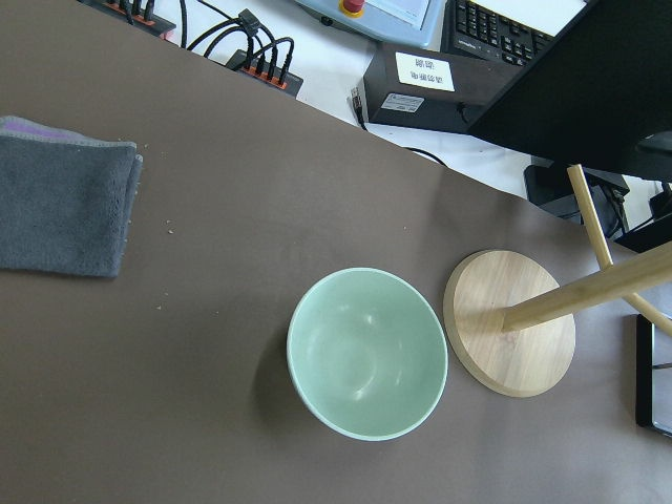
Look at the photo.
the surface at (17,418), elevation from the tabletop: 0.0 cm
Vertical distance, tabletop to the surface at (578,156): 4.4 cm
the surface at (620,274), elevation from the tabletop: 15.3 cm
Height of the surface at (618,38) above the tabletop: 19.3 cm
